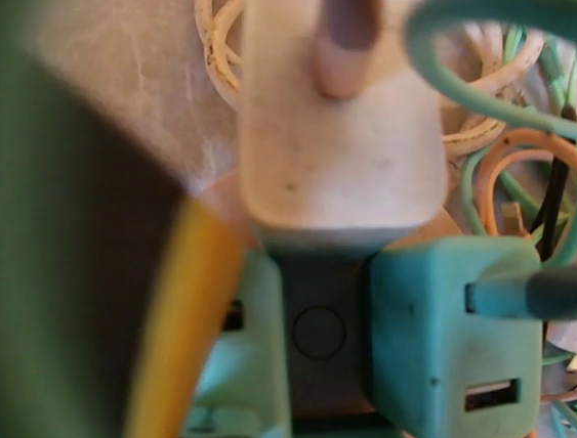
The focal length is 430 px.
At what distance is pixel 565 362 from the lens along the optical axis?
0.143 m

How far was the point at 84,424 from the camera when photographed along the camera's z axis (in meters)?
0.028

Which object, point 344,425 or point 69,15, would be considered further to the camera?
point 69,15

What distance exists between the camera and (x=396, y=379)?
0.085m

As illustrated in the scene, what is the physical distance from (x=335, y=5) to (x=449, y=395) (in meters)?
0.065

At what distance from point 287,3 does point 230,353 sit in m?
0.060

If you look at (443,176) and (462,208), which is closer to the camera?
(443,176)

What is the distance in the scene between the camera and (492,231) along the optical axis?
0.441 feet

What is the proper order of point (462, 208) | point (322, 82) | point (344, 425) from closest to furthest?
point (322, 82) → point (344, 425) → point (462, 208)

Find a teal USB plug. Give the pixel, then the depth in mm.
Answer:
[453, 335], 69 mm

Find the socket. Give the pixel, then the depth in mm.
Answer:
(319, 331), 104 mm

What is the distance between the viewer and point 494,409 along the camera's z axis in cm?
6.7

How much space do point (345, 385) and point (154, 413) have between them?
0.079 meters

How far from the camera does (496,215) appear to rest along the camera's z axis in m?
0.150

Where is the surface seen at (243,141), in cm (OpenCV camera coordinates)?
(-0.7, -1.2, 6.4)

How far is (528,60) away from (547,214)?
7.0 cm

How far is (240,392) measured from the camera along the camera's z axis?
66 millimetres

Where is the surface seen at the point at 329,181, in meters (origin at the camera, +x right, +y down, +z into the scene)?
(0.006, -0.005, 0.062)

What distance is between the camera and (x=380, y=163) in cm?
6.2
